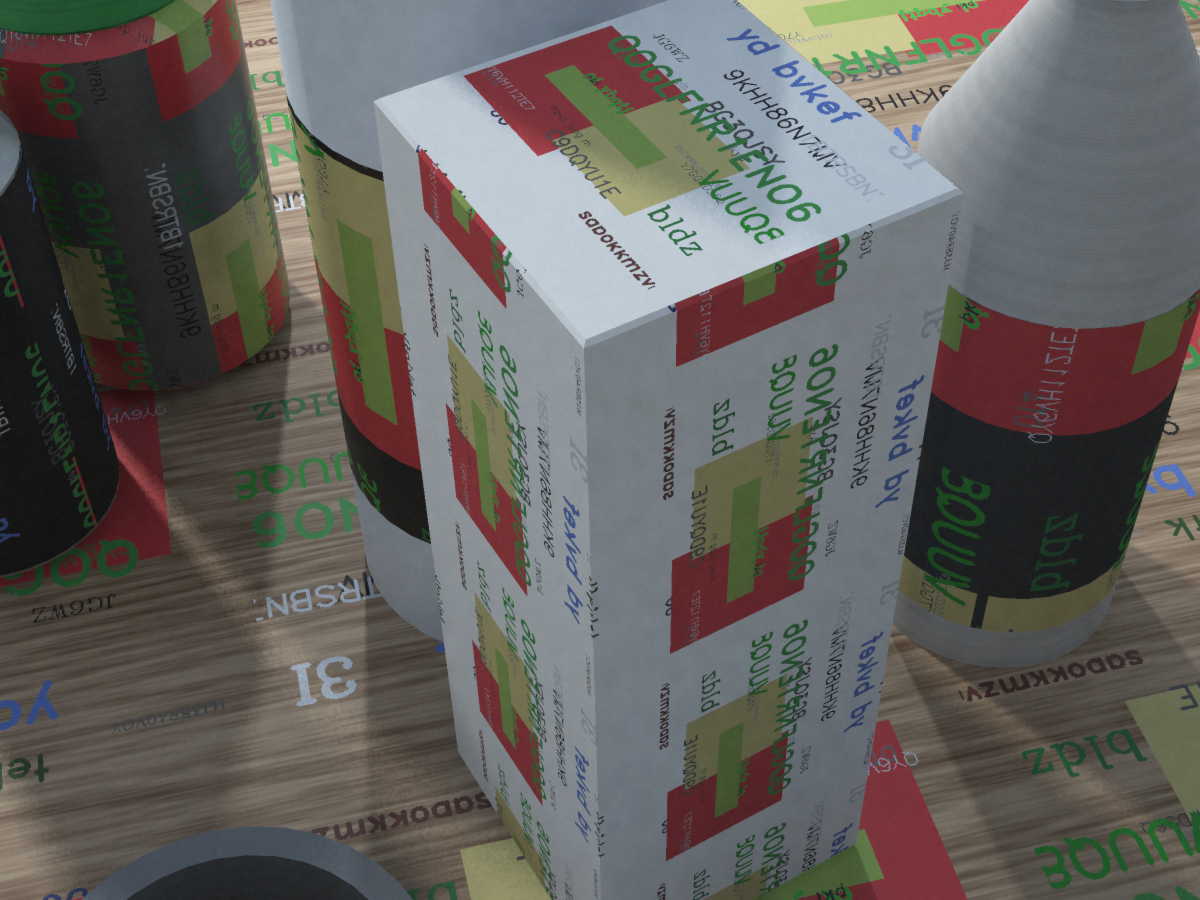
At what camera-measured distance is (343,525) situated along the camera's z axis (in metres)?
0.501

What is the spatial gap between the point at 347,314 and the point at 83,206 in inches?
4.71

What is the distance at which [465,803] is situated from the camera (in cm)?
43.8

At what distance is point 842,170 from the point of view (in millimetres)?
289

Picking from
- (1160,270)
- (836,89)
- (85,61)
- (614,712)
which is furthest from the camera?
(85,61)

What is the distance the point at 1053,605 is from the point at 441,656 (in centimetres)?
15.8

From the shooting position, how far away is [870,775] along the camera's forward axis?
0.441m

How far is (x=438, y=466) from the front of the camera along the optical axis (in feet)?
1.178

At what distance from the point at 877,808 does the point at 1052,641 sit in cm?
6.6

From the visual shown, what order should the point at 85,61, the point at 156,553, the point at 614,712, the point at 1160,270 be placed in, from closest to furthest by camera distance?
the point at 614,712 < the point at 1160,270 < the point at 85,61 < the point at 156,553

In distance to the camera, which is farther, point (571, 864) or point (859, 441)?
point (571, 864)

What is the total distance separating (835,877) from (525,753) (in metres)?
0.088

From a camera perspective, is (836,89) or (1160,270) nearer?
(836,89)

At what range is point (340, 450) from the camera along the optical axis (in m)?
0.521

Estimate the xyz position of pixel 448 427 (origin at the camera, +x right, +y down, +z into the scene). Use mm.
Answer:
(-29, -4, 342)

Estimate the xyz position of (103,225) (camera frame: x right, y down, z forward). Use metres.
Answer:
(-0.135, -0.061, 0.486)

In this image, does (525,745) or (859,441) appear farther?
(525,745)

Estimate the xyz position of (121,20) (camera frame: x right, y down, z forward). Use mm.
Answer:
(-120, -108, 448)

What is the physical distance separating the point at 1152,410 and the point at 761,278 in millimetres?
168

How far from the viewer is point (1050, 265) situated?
367 mm

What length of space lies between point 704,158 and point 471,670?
6.05 inches

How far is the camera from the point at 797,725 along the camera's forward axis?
37.3 centimetres

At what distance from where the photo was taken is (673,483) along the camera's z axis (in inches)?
11.61
